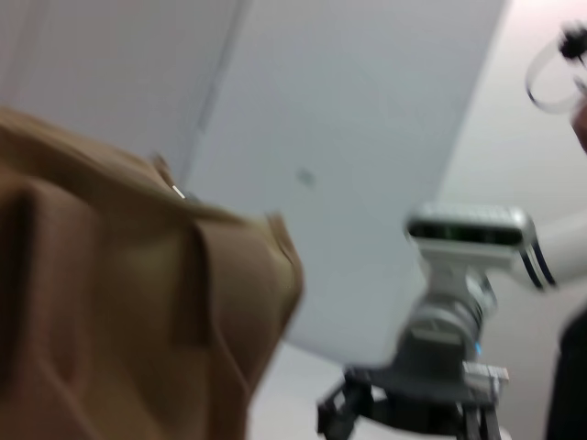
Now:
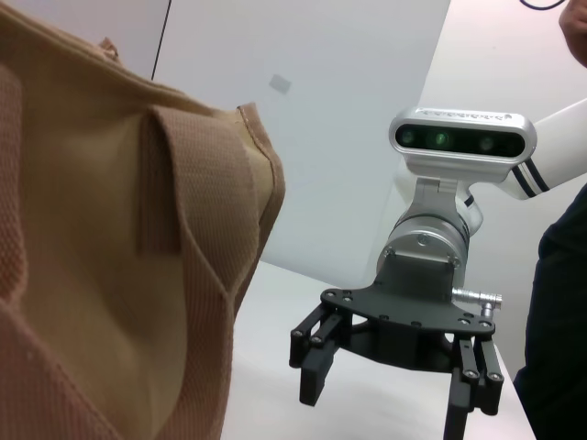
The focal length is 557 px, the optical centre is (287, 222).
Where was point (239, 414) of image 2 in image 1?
out of view
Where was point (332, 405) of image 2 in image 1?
out of view
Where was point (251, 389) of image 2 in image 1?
out of view
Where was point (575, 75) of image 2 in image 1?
out of view
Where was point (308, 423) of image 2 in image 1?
out of view
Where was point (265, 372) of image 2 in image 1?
out of view
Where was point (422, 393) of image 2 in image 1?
out of view
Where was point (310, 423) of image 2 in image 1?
out of view
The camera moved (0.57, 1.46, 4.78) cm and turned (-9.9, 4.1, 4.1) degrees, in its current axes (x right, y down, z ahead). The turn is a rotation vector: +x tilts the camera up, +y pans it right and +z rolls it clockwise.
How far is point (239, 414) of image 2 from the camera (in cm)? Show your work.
Match in image 1: out of view, so can't triangulate
Estimated depth ~ 39.1 cm
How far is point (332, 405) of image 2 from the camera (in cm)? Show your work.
Match in image 1: out of view, so can't triangulate
Estimated depth ~ 44.4 cm
